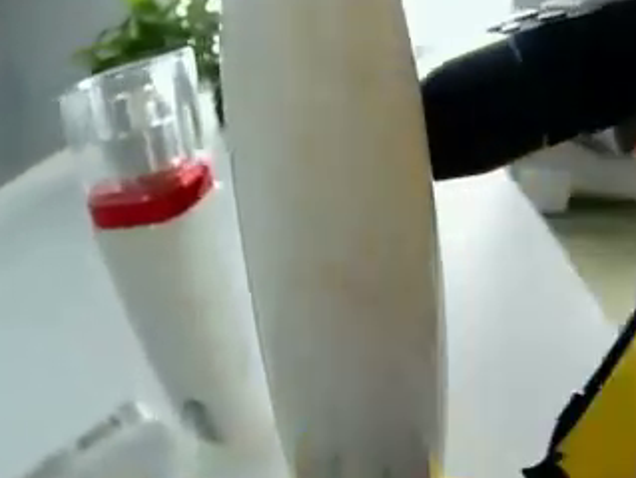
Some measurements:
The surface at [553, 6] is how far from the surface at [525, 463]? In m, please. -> 0.178 meters.
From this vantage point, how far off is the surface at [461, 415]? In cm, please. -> 18.2 centimeters.
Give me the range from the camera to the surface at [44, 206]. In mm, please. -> 616 millimeters.
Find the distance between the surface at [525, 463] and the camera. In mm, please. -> 151 millimeters.
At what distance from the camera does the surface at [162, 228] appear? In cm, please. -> 12.1 centimeters.
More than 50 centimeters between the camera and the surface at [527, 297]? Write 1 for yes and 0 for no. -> 0
